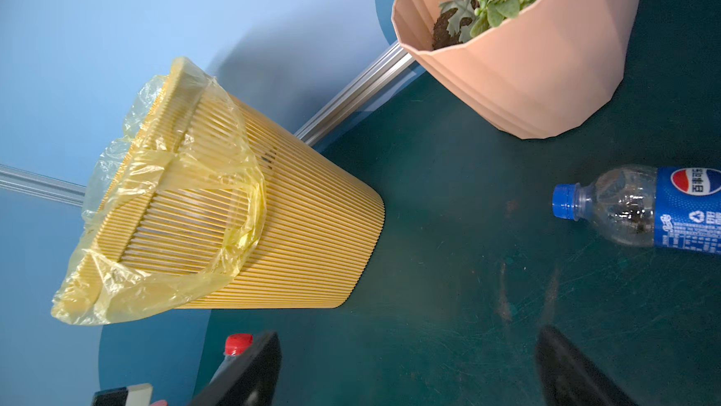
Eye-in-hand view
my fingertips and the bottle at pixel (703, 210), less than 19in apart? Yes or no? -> yes
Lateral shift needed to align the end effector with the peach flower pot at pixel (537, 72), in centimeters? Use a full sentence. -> To line the gripper up with the peach flower pot at pixel (537, 72), it needs to move 11.1cm right.
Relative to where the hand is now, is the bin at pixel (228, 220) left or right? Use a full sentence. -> The bin at pixel (228, 220) is positioned to the gripper's left.
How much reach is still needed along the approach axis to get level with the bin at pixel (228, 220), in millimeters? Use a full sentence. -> Projected onto the approach axis, the distance from the fingertips to the bin at pixel (228, 220) comes to 164mm.
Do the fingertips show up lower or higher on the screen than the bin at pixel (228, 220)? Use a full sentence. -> The fingertips are lower in the image.
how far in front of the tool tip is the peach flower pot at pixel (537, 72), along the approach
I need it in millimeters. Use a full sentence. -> The axial distance from the jaws to the peach flower pot at pixel (537, 72) is 167mm.
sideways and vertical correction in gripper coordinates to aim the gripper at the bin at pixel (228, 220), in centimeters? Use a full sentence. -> In the gripper's frame, pointing the fingers straight at the bin at pixel (228, 220) calls for a shift of 16.0cm left and 6.1cm down.
